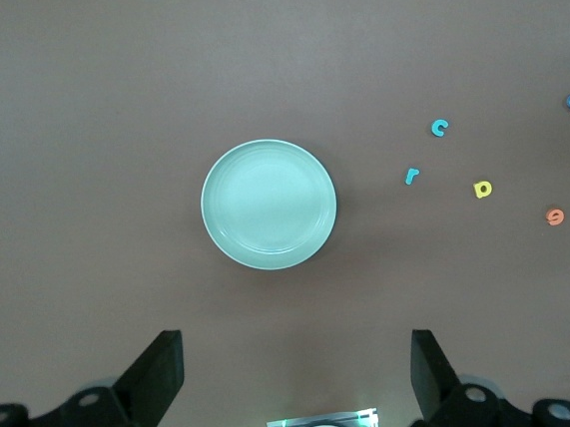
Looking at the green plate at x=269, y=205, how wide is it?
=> around 199 millimeters
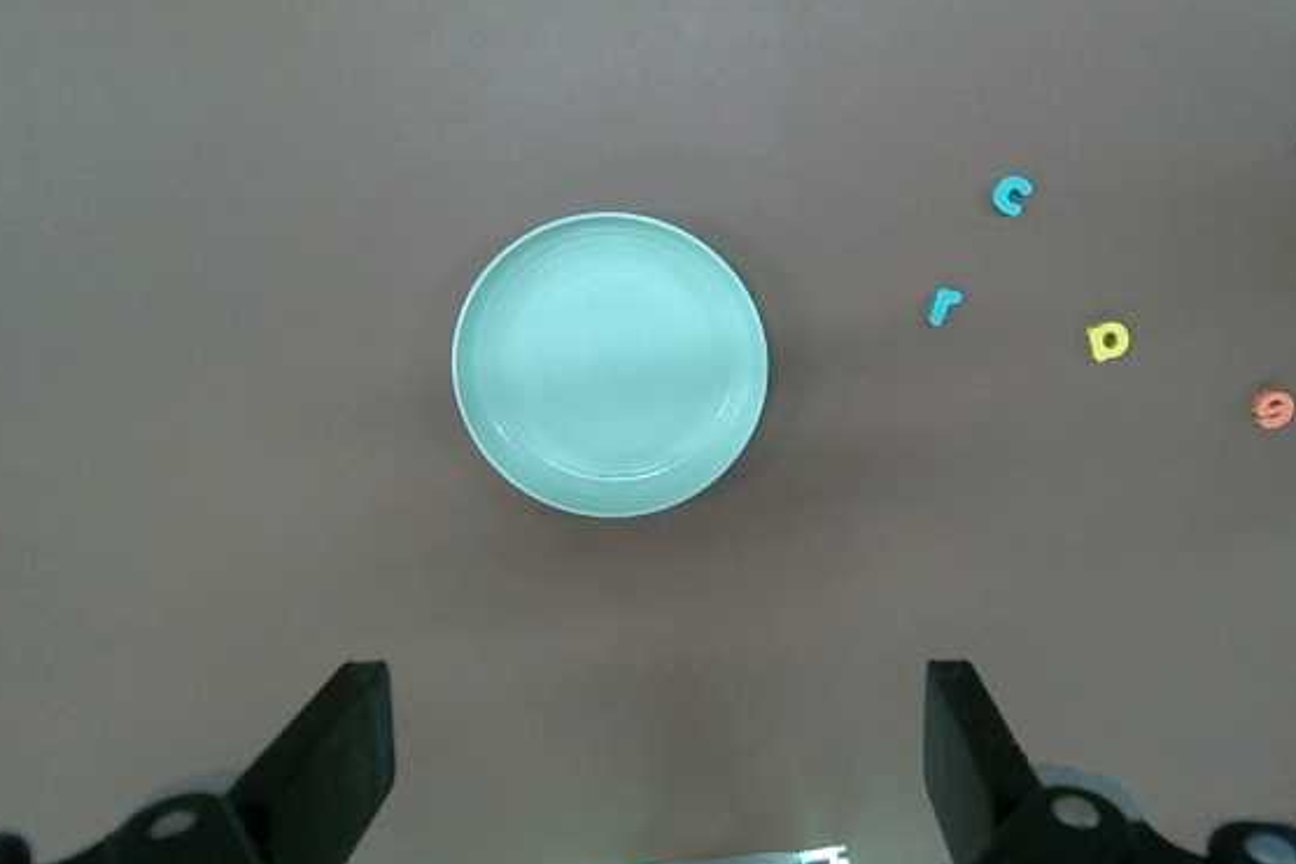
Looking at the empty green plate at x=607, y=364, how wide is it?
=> around 198 millimeters
